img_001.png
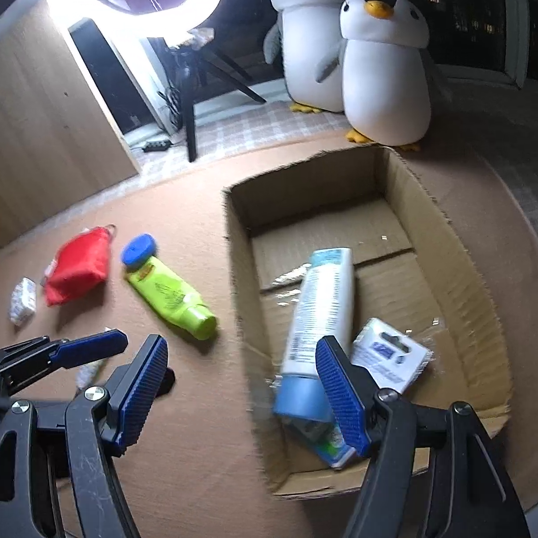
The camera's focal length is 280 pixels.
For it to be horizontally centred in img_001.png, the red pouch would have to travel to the right.
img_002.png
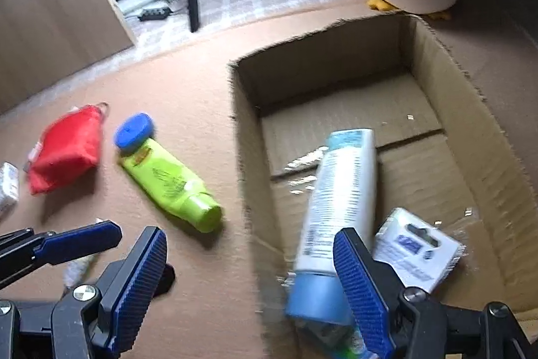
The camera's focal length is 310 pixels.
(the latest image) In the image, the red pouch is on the left.
